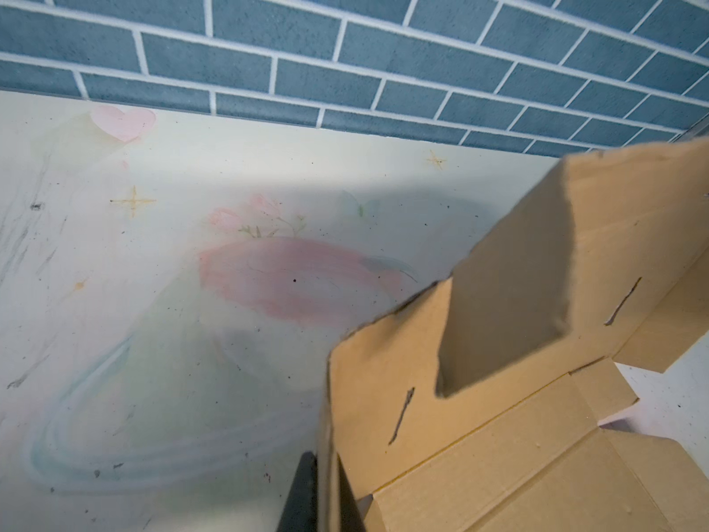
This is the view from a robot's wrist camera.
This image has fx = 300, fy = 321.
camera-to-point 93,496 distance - 125 mm
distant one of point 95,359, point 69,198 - Point 69,198
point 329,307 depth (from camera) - 231 mm
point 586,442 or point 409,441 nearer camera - Point 409,441
